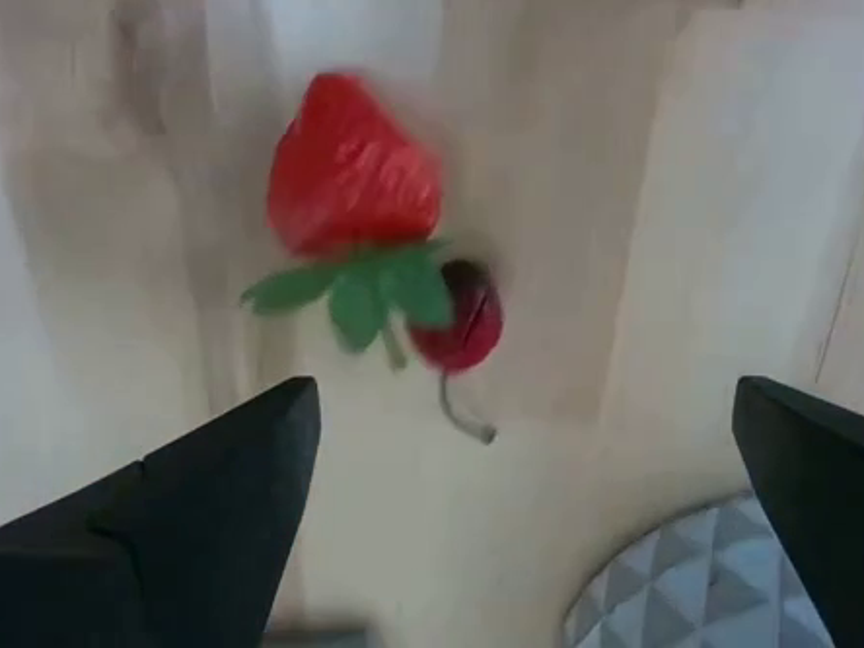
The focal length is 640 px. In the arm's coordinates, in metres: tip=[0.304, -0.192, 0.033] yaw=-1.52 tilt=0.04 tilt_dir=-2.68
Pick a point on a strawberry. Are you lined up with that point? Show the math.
Strawberry: at (355, 178)
Going straight down, the gripper lands at: (528, 307)
Error right in the picture ≈ -0.032 m
Error up in the picture ≈ 0.035 m
Picture right, in the arm's axes = (cos(yaw), sin(yaw)) = (cos(-1.52), sin(-1.52)) = (0.051, -0.999)
Picture up, in the arm's axes = (-sin(yaw), cos(yaw)) = (0.999, 0.051)
Move = error right * picture right + error up * picture up = -0.032 * (0.051, -0.999) + 0.035 * (0.999, 0.051) = (0.033, 0.034) m
Target = tip + move = (0.304, -0.192) + (0.033, 0.034) = (0.337, -0.158) m
Distance to move = sqrt(0.033^2 + 0.034^2) = 0.047 m
Lined up (within 0.02 m)? 0.047 >= 0.02, so no
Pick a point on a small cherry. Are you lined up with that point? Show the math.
Small cherry: at (456, 325)
Going straight down, the gripper lands at: (528, 307)
Error right in the picture ≈ -0.016 m
Error up in the picture ≈ 0.001 m
Picture right, in the arm's axes = (cos(yaw), sin(yaw)) = (cos(-1.52), sin(-1.52)) = (0.051, -0.999)
Picture up, in the arm's axes = (-sin(yaw), cos(yaw)) = (0.999, 0.051)
Move = error right * picture right + error up * picture up = -0.016 * (0.051, -0.999) + 0.001 * (0.999, 0.051) = (0.000, 0.016) m
Target = tip + move = (0.304, -0.192) + (0.000, 0.016) = (0.304, -0.176) m
Distance to move = sqrt(0.000^2 + 0.016^2) = 0.016 m
Lined up (within 0.02 m)? 0.016 < 0.02, so yes
